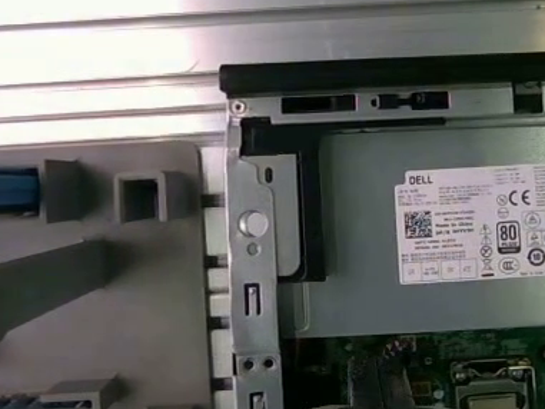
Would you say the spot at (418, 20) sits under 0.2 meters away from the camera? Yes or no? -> no
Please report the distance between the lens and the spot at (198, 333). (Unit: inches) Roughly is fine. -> 15 inches
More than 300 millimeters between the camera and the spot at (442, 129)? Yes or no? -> no
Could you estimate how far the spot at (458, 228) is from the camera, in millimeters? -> 206 millimeters
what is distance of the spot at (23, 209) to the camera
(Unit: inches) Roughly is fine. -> 13 inches
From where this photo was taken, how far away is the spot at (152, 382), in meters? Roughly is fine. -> 0.38 meters
